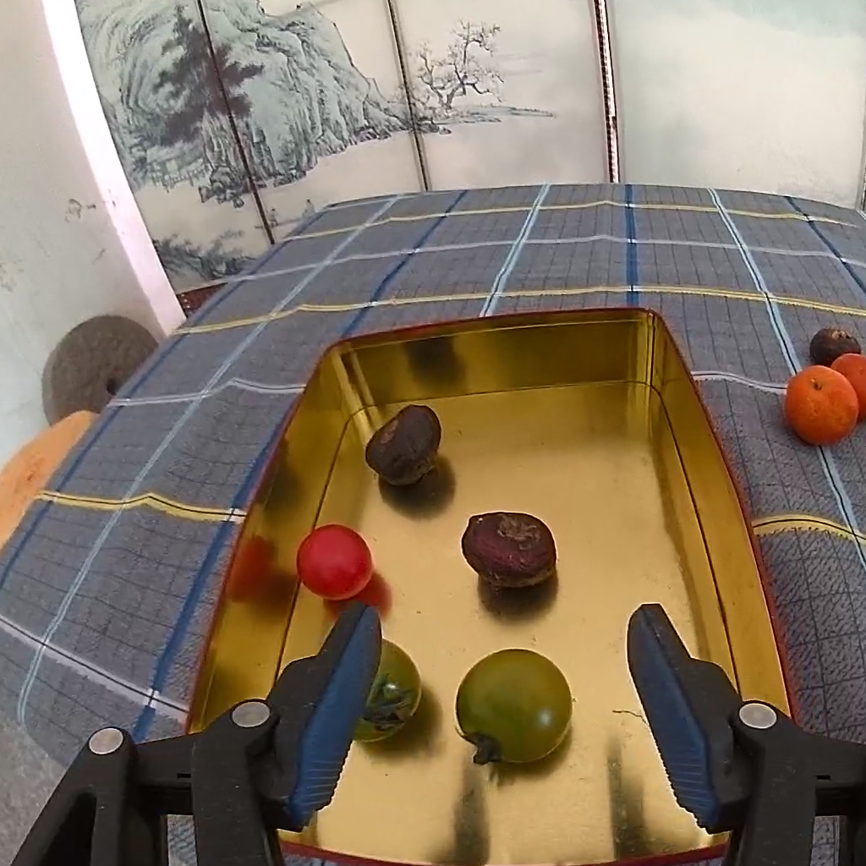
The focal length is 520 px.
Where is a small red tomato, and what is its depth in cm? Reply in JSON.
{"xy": [331, 558], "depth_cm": 19.4}
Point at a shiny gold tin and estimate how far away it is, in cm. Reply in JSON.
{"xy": [576, 420], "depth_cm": 26.6}
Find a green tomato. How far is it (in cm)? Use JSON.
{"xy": [515, 703], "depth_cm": 14.1}
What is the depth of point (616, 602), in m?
0.194
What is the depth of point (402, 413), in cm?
24.3
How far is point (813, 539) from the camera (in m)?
0.184
